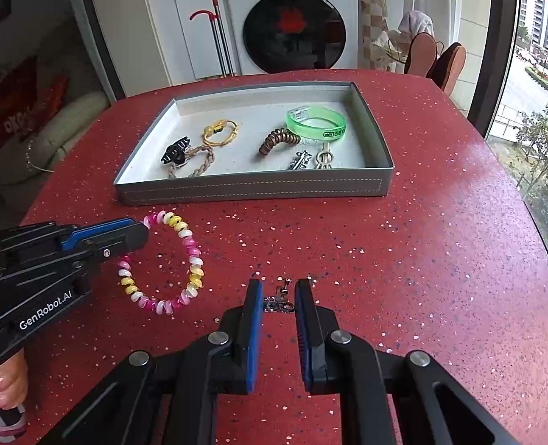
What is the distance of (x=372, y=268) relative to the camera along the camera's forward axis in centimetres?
19.6

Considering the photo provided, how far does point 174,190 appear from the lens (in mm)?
246

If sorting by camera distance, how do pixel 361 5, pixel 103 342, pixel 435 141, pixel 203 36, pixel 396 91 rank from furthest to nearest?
1. pixel 203 36
2. pixel 361 5
3. pixel 396 91
4. pixel 435 141
5. pixel 103 342

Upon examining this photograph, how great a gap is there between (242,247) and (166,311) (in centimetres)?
8.9

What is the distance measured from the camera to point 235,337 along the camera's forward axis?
0.251ft

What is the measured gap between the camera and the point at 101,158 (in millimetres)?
362

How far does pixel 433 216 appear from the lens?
0.217 metres

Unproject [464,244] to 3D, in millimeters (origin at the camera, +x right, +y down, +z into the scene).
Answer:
(175, 21, 194)

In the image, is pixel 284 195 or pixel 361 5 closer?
pixel 284 195

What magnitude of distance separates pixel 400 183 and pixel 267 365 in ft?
0.700

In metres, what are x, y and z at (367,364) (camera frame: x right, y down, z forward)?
(0.025, 0.039, 0.061)

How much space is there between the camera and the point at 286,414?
0.447ft

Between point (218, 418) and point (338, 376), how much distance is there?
12.8 cm

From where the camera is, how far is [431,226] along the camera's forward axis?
0.211 m

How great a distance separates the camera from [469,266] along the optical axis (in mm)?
180

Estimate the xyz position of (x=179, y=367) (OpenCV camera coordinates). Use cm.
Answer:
(-2.7, 4.1, 6.2)

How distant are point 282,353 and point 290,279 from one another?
0.189 ft

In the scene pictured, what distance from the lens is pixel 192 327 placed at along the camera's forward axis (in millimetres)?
182

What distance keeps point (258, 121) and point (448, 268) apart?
291 millimetres

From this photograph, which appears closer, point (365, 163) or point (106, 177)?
point (365, 163)

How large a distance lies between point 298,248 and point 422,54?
0.886 metres

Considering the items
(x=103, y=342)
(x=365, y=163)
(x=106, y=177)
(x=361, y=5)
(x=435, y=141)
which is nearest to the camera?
(x=103, y=342)

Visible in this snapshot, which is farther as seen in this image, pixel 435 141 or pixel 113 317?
pixel 435 141
